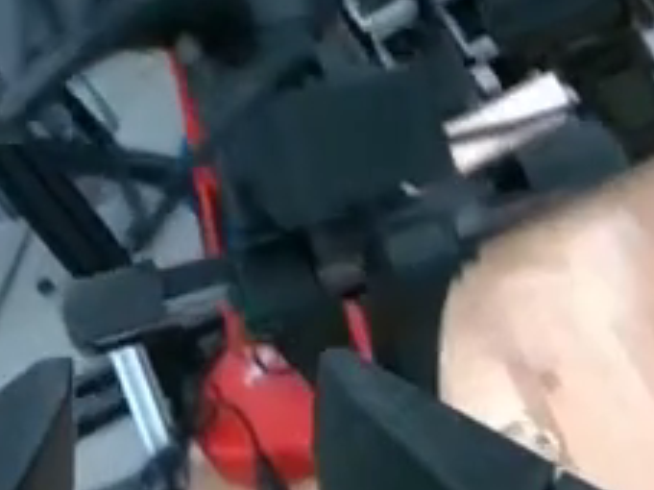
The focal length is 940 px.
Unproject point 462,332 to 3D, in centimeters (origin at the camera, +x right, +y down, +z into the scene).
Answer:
(8.0, 5.5, 62.6)

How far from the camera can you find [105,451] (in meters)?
0.689

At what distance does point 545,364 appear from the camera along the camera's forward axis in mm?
567

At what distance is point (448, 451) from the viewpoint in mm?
83

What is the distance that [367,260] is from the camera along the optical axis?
311 millimetres

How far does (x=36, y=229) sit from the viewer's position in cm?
65.1

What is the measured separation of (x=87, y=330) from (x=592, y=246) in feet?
1.373

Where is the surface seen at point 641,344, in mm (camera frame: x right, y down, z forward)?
(158, 52, 544)

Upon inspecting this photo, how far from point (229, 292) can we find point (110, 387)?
1.489ft

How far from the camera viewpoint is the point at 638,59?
0.659 metres

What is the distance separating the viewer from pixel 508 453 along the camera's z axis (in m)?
0.084

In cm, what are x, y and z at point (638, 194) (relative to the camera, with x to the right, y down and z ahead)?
(18.8, -3.2, 65.2)

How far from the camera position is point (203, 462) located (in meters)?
0.641

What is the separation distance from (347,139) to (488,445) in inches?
8.07

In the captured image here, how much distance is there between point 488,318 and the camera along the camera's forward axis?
62.4cm
